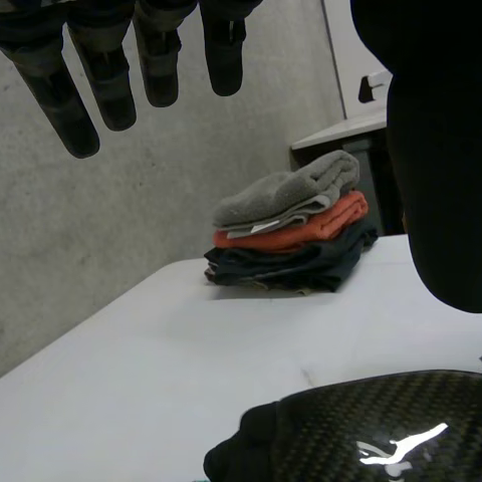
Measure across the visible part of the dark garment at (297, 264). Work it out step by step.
Physical size ≈ 23.8 cm
Endpoints: (213, 281), (360, 253)
Size in the image = sqrt((360 - 213)^2 + (281 - 253)^2) = 150 px
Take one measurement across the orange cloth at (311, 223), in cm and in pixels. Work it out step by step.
Physical size ≈ 22.5 cm
Endpoints: (233, 247), (368, 207)
Size in the image = sqrt((368 - 233)^2 + (247 - 207)^2) = 141 px
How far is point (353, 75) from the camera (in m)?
2.500
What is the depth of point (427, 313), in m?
0.454
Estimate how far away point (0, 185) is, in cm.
66.0
